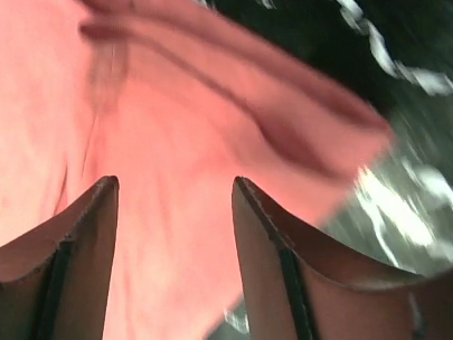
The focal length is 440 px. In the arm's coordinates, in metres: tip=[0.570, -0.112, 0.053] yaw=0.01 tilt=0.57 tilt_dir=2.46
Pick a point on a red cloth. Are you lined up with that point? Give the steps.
Red cloth: pixel (41, 68)
Going straight down, the gripper lands at: (213, 137)
Error right in the image ≈ -0.081 m
Error up in the image ≈ 0.018 m
Image right, in the arm's axes = (cos(yaw), sin(yaw)) = (cos(0.01), sin(0.01)) = (1.000, 0.010)
Image up, in the arm's axes = (-sin(yaw), cos(yaw)) = (-0.010, 1.000)
Move = error right × image right + error up × image up = -0.081 × (1.000, 0.010) + 0.018 × (-0.010, 1.000) = (-0.081, 0.017) m
Goal = tip + move = (0.570, -0.112) + (-0.081, 0.017) = (0.489, -0.095) m
Distance to move = √((-0.081)² + 0.017²) = 0.083 m
Lined up (within 0.02 m)? 0.083 ≥ 0.02, so no
